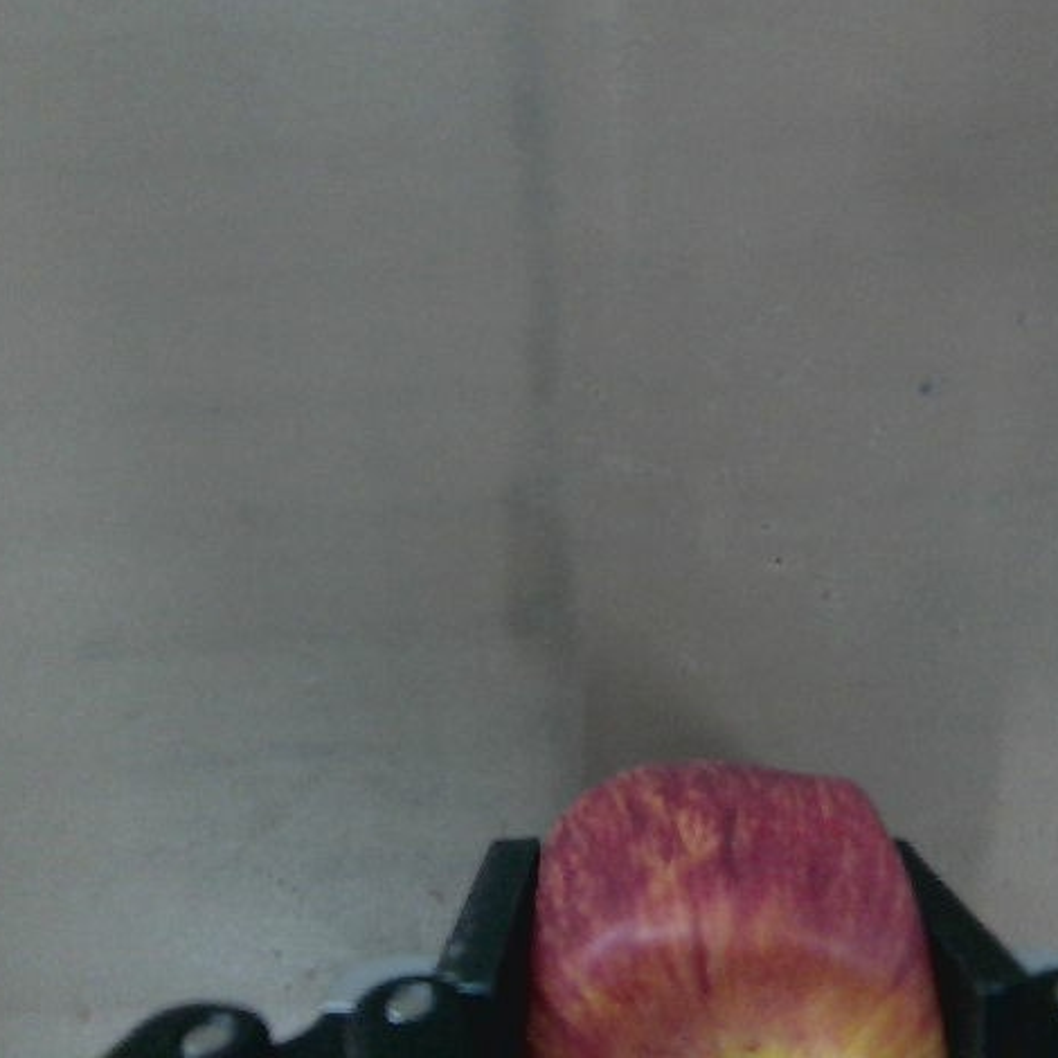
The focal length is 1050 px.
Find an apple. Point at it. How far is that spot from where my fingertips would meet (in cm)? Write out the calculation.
Where the fingertips would meet: pixel (699, 897), depth ≈ 16.0 cm
Apple: pixel (730, 910), depth ≈ 11.9 cm
Ahead = object depth - fingertip depth = 11.9 - 16.0 = -4.1 cm
Right of the fingertips ≈ 0.0 cm
Down from the fingertips ≈ -1.4 cm
Straight-line distance = √(ahead² + right² + down²) = √((-4.1)² + 0.0² + (-1.4)²) = 4.3 cm
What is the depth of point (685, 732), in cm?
17.6
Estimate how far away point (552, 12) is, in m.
0.166
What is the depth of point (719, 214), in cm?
16.9
